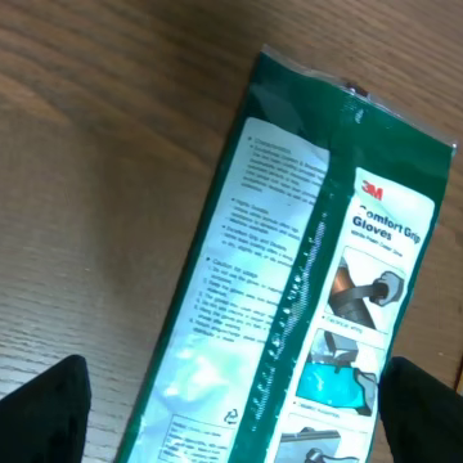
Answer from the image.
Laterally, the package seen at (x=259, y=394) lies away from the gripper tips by 0.6 inches to the right.
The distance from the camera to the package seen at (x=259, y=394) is 8.6 inches.
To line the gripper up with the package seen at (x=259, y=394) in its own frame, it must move 3.9 inches down.
